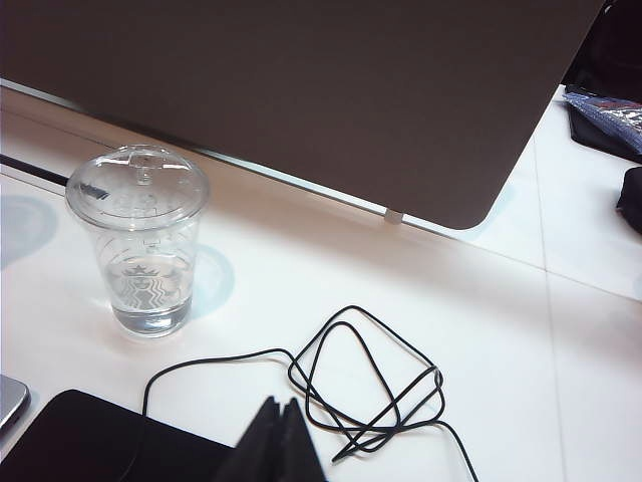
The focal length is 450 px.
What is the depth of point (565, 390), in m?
0.45
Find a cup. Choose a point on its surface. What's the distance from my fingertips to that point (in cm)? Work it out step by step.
Where the fingertips would meet: at (284, 417), depth ≈ 9.6 cm
Cup: at (136, 196), depth ≈ 32.3 cm
Forward = object depth − fingertip depth = 32.3 − 9.6 = 22.7 cm
Right of the fingertips ≈ -12.5 cm
Down from the fingertips ≈ -6.8 cm
Distance = √(forward² + right² + down²) = √(22.7² + (-12.5)² + (-6.8)²) = 26.8 cm
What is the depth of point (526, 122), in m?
0.45
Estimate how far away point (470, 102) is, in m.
0.45
